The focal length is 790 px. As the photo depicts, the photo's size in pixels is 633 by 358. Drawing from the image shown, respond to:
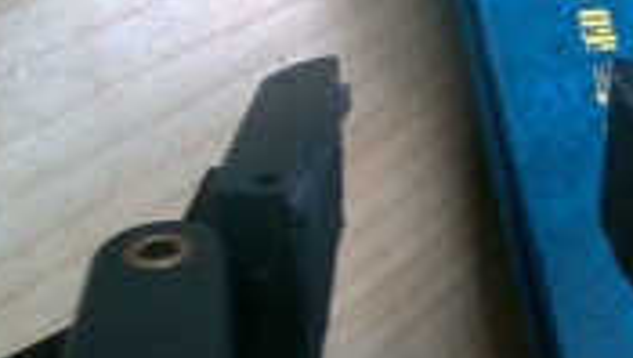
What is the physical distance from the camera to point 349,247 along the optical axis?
13.6 cm

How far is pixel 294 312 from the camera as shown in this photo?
0.077 meters

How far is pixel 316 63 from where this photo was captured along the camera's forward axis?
102 mm

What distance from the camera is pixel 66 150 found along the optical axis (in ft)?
0.404

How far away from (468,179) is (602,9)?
0.040m

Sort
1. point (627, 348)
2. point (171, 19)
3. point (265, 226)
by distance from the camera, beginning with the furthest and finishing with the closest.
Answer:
point (171, 19) > point (627, 348) > point (265, 226)

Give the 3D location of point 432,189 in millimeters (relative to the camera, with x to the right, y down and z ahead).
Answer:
(22, 2, 143)

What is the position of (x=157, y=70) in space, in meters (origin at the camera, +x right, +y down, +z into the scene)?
(-0.025, -0.018, 0.130)

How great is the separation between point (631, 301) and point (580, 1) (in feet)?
0.157

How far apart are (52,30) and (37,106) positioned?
0.012 metres

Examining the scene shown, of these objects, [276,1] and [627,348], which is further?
[276,1]

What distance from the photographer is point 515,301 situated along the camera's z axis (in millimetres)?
145

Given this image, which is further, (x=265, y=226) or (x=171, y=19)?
(x=171, y=19)

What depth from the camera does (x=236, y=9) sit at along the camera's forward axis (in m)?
0.136

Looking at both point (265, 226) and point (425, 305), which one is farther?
point (425, 305)

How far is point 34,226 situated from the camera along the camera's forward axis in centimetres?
12.0

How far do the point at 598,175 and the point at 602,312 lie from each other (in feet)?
0.067

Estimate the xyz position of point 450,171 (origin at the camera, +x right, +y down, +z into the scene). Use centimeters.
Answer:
(2.5, -0.1, 14.5)

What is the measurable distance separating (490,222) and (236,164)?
0.080 metres

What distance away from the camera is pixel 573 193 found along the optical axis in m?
0.113

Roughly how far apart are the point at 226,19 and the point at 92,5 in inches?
0.85

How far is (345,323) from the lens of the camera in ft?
0.438

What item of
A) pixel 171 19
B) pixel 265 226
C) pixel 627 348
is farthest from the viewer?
pixel 171 19
